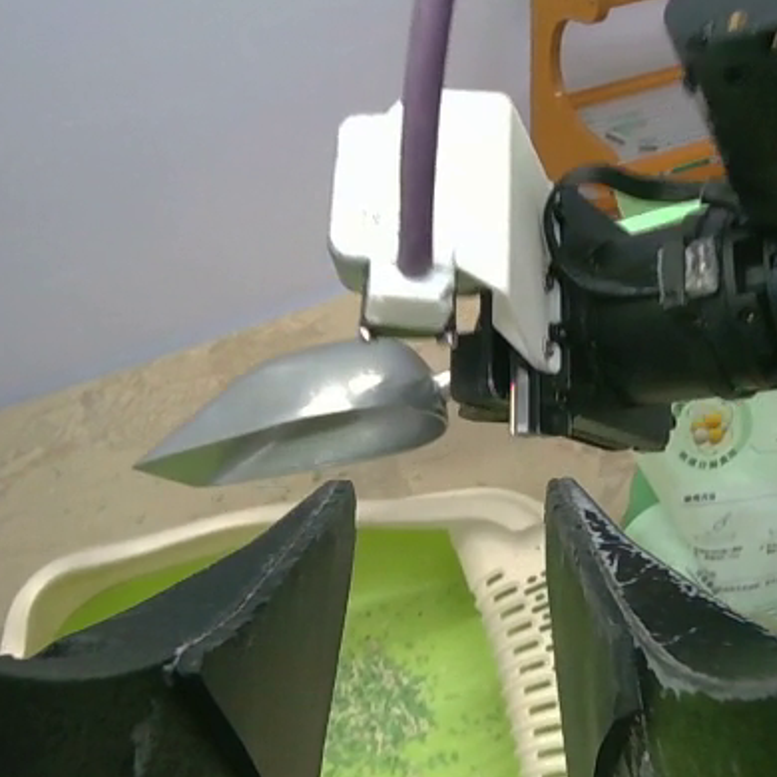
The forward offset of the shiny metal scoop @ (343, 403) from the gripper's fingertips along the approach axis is 11.7 centimetres.
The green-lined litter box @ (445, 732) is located 42.4 centimetres from the end effector's fingertips.
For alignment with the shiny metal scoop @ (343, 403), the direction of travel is left.
